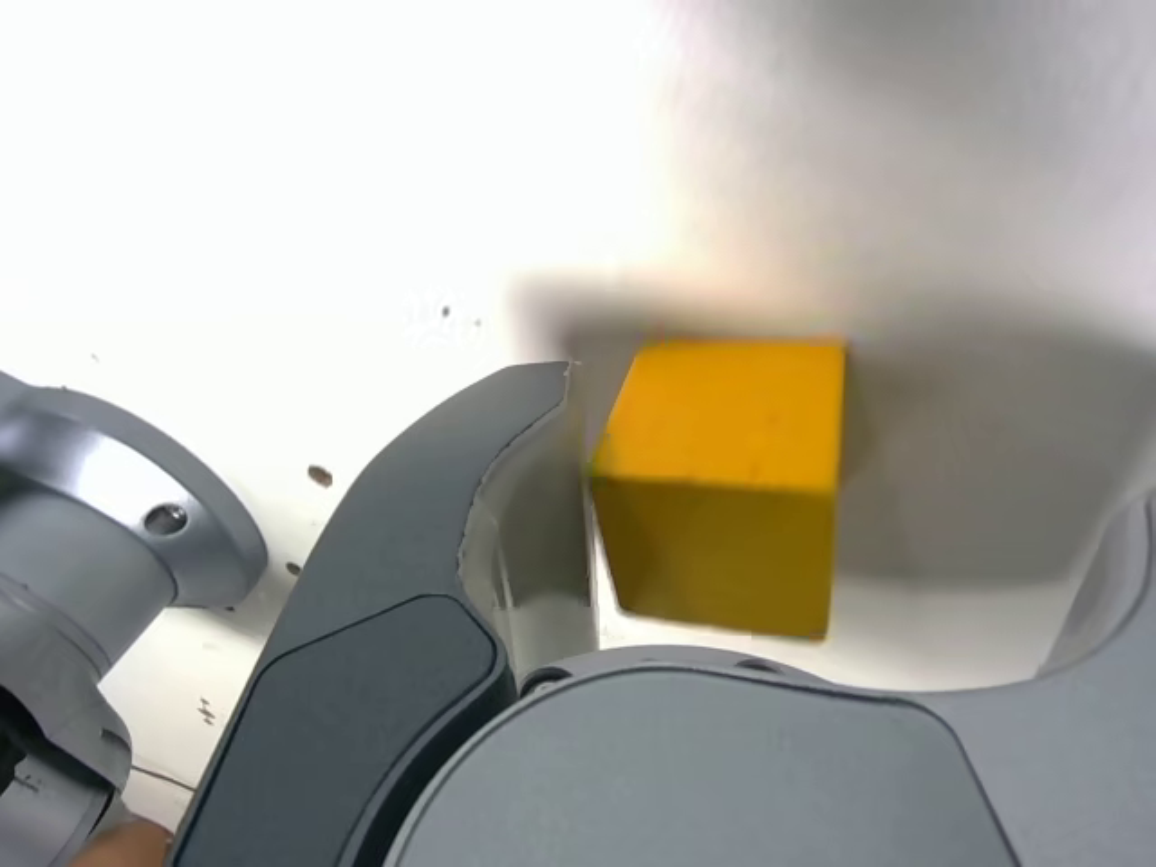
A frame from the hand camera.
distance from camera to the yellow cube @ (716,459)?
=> around 11.3cm
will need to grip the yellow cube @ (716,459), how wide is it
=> around 3.8cm
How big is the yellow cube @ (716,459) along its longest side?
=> around 5.3cm
